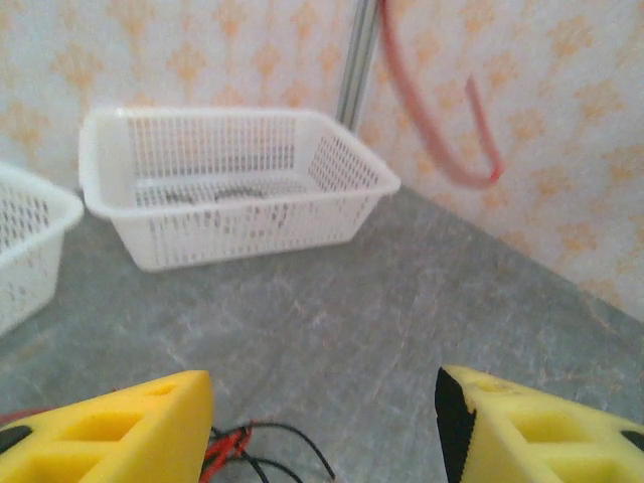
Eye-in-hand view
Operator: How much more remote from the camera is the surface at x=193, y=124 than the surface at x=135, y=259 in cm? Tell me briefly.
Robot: By about 15.1 centimeters.
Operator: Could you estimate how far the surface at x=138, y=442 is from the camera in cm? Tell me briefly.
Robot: Roughly 6.2 centimeters from the viewpoint.
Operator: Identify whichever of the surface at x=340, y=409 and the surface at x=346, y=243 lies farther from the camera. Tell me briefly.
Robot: It's the surface at x=346, y=243.
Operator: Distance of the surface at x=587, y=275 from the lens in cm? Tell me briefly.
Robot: Maybe 60.1 centimeters.
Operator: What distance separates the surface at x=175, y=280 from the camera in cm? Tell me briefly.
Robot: Approximately 43.7 centimeters.
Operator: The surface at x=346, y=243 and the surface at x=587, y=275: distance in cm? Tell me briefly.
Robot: Looks like 38.0 centimeters.
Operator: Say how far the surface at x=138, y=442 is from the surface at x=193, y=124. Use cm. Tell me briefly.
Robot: ~57.0 centimeters
